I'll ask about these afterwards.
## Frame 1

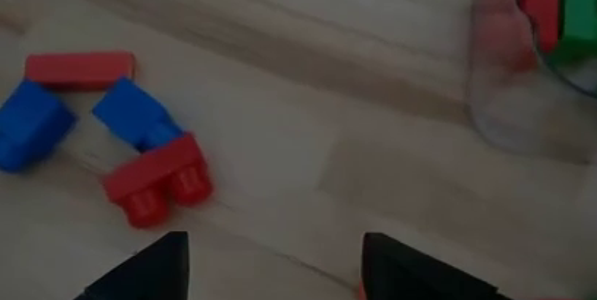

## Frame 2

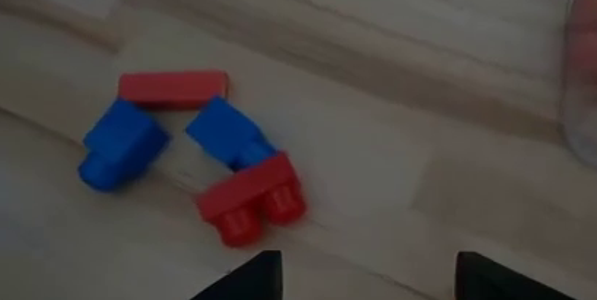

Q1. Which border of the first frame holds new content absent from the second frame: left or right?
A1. right

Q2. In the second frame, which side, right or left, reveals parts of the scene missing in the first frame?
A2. left

